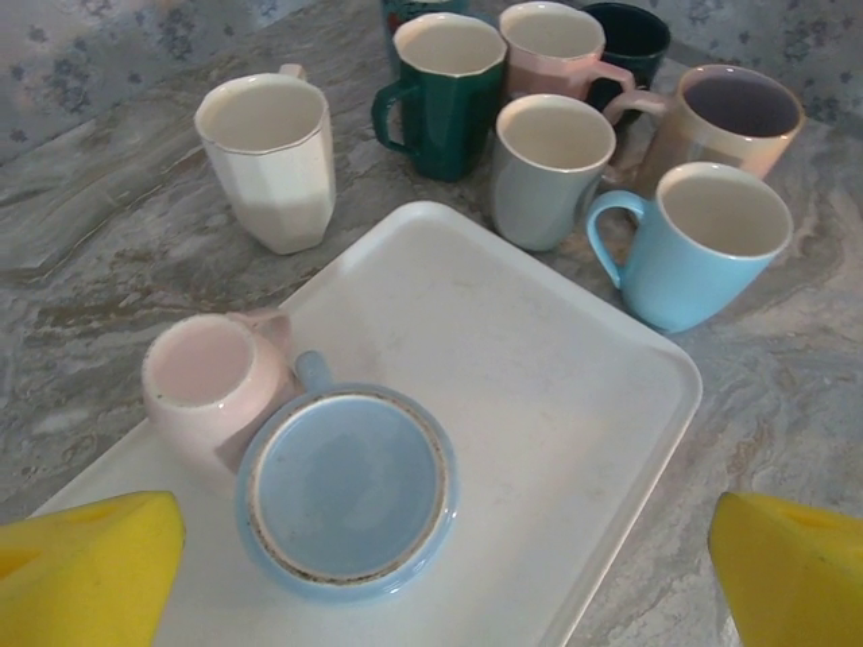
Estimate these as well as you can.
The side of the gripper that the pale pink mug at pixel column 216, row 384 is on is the left.
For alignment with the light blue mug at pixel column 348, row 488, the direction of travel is left.
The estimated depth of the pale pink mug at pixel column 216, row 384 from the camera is 0.244 m.
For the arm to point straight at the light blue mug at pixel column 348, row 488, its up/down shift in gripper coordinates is 0.099 m down.
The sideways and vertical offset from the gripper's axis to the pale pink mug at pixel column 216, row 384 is 0.106 m left and 0.059 m down.
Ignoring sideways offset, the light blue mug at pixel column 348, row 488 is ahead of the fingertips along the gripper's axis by 0.115 m.
